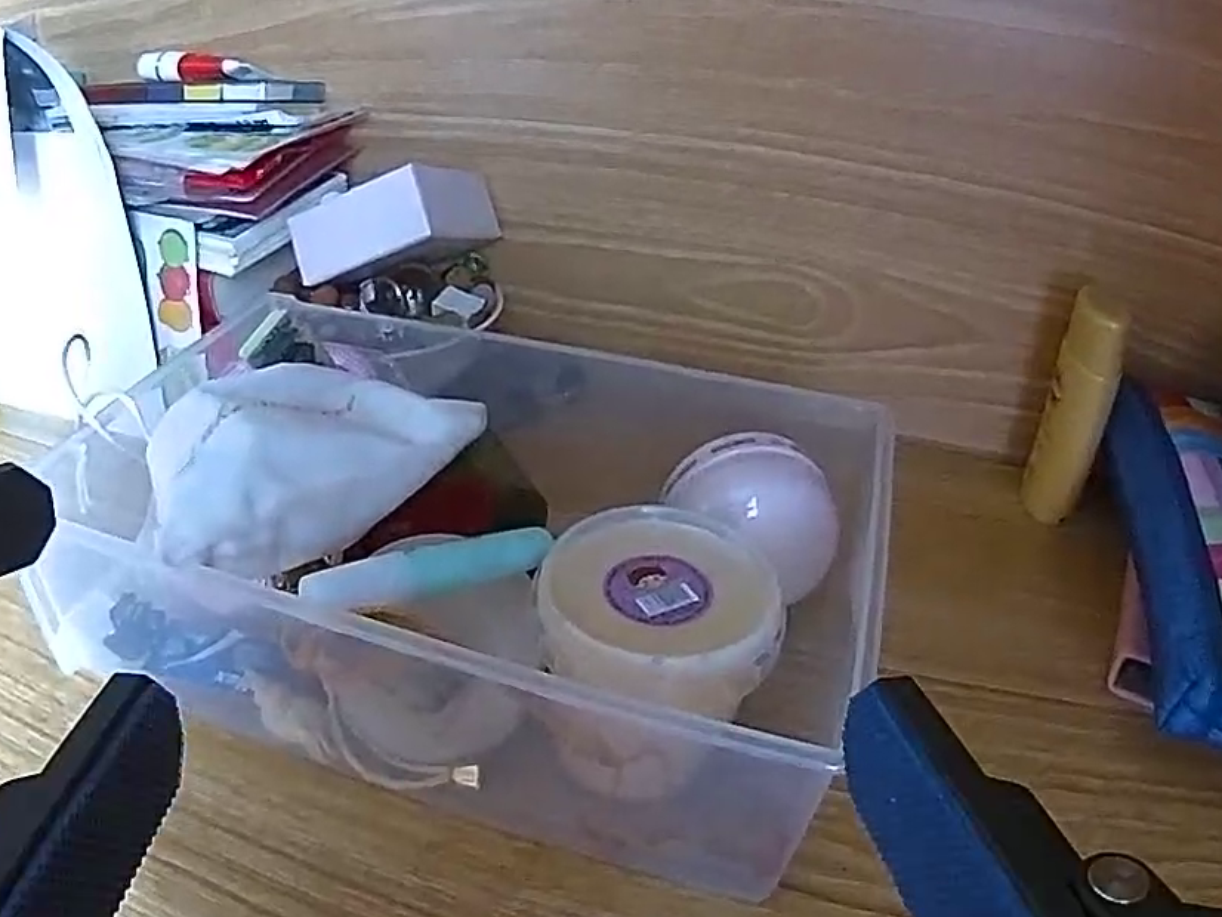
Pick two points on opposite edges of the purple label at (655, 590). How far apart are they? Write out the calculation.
True size ≈ 2.9 cm
Endpoints: (604, 590), (710, 590)
Size in the image = 710 − 604 = 106 px
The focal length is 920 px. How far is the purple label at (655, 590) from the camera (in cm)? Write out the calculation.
Depth = focal length × true size ÷ size in the image = 920 × 2.9 ÷ 106 = 25.2 cm
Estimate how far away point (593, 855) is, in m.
0.24
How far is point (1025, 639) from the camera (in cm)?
30.6
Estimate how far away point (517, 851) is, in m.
0.25
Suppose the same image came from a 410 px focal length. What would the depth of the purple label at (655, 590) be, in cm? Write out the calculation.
Depth = focal length × true size ÷ size in the image = 410 × 2.9 ÷ 106 = 11.2 cm
